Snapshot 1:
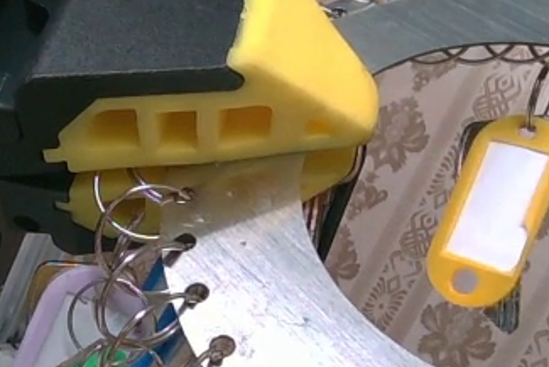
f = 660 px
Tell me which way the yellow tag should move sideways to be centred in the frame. Left.
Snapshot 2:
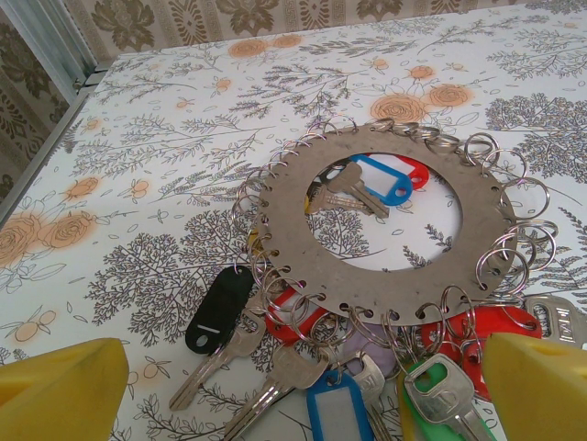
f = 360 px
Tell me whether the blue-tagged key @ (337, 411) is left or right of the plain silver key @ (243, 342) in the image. Right.
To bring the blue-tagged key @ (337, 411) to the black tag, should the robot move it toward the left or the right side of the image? Left.
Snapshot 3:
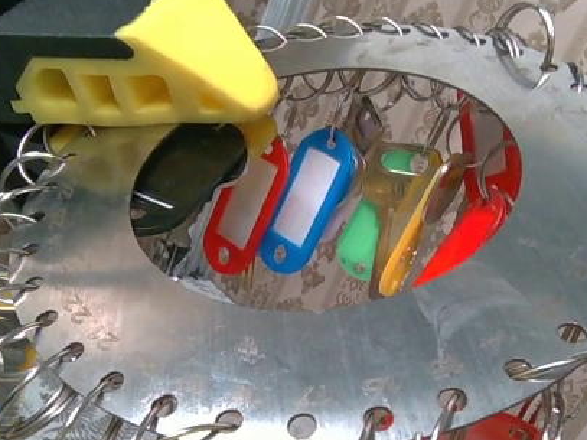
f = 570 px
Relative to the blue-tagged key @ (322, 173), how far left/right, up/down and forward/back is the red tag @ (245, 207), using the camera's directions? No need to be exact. 2 cm left, then 1 cm down, then 0 cm forward.
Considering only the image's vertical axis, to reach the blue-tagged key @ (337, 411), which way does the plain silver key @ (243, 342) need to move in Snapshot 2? Down.
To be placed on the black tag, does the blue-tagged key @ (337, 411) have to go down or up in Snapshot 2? Up.
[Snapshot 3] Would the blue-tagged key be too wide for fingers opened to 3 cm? No.
